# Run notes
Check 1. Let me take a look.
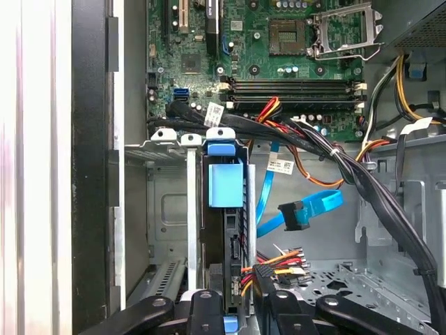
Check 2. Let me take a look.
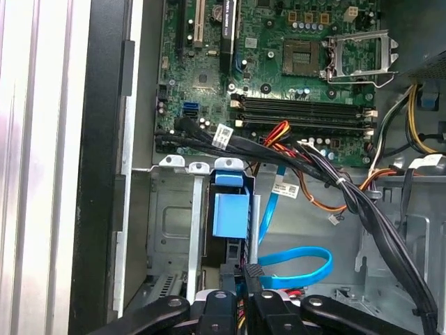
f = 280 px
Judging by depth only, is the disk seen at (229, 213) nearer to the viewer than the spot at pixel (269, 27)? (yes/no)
yes
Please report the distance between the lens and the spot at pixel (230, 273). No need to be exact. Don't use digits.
sixteen centimetres
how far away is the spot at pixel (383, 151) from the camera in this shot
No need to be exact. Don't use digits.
thirty-one centimetres
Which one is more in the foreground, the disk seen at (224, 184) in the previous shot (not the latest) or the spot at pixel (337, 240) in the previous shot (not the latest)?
the disk seen at (224, 184) in the previous shot (not the latest)
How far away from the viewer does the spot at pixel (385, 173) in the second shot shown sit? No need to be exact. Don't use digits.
twenty-eight centimetres
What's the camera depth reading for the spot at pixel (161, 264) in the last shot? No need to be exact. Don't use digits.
thirty-one centimetres
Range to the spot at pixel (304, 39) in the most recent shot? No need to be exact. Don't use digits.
thirty-one centimetres
